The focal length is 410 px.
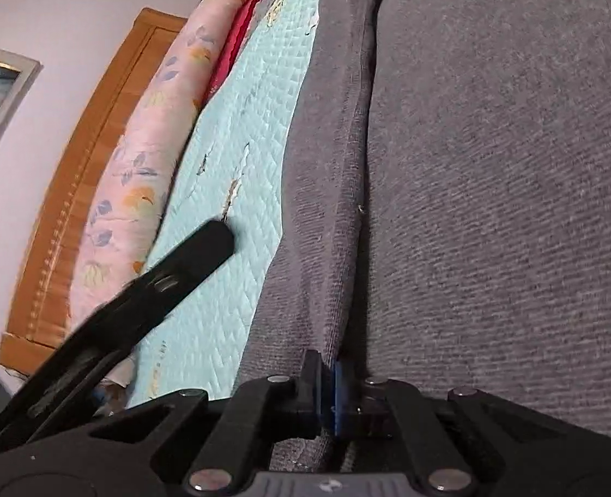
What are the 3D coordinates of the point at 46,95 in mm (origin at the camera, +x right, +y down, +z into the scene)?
(-1253, -738, 1565)

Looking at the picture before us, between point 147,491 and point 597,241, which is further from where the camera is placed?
point 597,241

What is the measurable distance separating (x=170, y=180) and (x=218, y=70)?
1.515 ft

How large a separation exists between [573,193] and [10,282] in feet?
5.986

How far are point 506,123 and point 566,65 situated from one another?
31mm

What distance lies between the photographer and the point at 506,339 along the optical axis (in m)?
0.097

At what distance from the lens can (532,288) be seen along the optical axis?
0.097 meters

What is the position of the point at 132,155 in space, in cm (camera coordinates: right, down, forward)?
(-51.7, -27.9, 111.4)

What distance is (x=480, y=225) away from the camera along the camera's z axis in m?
0.118

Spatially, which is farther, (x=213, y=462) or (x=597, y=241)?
(x=597, y=241)

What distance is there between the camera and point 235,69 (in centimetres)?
100.4

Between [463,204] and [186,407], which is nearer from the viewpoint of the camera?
[186,407]

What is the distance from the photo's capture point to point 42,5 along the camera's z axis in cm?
162.6

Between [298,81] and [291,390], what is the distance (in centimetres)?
38.3

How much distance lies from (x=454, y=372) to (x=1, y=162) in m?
1.964

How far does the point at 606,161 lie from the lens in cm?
8.7

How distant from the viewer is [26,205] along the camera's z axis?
1451 mm

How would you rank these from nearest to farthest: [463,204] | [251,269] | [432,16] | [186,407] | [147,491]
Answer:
[147,491]
[186,407]
[463,204]
[432,16]
[251,269]

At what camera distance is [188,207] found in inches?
33.63

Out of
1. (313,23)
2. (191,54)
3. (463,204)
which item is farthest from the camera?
(191,54)

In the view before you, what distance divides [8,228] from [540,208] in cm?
185.9

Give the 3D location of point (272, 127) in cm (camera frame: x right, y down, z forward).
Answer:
(-3.9, -13.7, 44.9)

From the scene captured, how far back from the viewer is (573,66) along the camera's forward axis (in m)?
0.101
